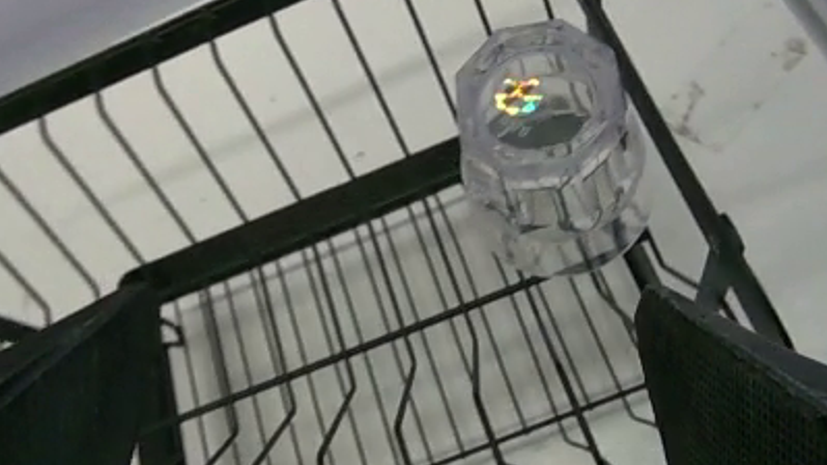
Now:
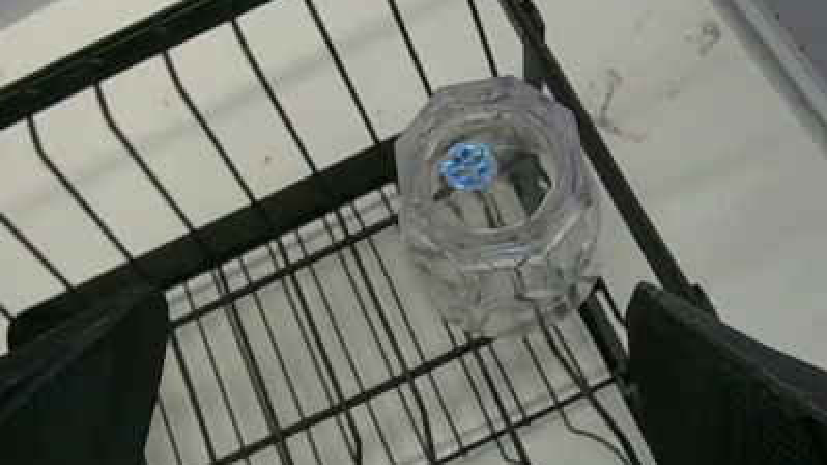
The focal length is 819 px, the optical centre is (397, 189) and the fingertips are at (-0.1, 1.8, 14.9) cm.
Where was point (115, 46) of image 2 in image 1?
[227, 5]
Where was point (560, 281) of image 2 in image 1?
[601, 215]
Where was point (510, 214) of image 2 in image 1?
[554, 140]
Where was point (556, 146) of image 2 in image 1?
[599, 83]
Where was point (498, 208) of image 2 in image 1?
[544, 137]
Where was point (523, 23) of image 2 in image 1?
out of view
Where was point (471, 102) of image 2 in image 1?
[527, 46]
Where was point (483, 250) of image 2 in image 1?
[526, 163]
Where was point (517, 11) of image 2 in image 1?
out of view
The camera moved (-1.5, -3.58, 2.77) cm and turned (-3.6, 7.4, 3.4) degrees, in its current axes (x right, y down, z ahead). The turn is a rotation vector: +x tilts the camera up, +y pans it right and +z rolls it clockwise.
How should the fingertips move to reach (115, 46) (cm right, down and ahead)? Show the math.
Same point in image 1: (227, 5)
Lens distortion: small
With the camera's turn undone = (227, 5) rotated by (3.6, -7.4, -3.4) degrees = (96, -44)
Disparity in y = -44 − 46 = -90 px
Pixels from centre = -44 − 189 = -233 px
Depth = (focal length × move down − pixels from centre × move ahead) / disparity = (819 × (-3.58) − (-233) × 2.77) / (-90) = (-2932.02 − (-645.41)) / (-90) = -2286.61 / (-90) = 25.4 cm
Right of the camera = (x − centre x) × depth / focal length = (115 − 397) × 25.4 / 819 = -8.7 cm
Down from the camera = (y − centre y) × depth / focal length = (46 − 189) × 25.4 / 819 = -4.4 cm
From the fingertips = (right, down, depth) − fingertips = (-8.7, -4.4, 25.4) − (-0.1, 1.8, 14.9) = (-8.6, -6.2, 10.5) cm
Between the fingers? no
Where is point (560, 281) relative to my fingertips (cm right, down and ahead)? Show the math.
Same point in image 1: (601, 215)
Lens distortion: small
With the camera's turn undone = (601, 215) rotated by (3.6, -7.4, -3.4) degrees = (491, 155)
Disparity in y = 155 − 281 = -126 px
Pixels from centre = 155 − 189 = -34 px
Depth = (focal length × move down − pixels from centre × move ahead) / disparity = (819 × (-3.58) − (-34) × 2.77) / (-126) = (-2932.02 − (-94.18)) / (-126) = -2837.84 / (-126) = 22.5 cm
Right of the camera = (x − centre x) × depth / focal length = (560 − 397) × 22.5 / 819 = 4.5 cm
Down from the camera = (y − centre y) × depth / focal length = (281 − 189) × 22.5 / 819 = 2.5 cm
From the fingertips = (right, down, depth) − fingertips = (4.5, 2.5, 22.5) − (-0.1, 1.8, 14.9) = (4.6, 0.7, 7.6) cm
Between the fingers? no
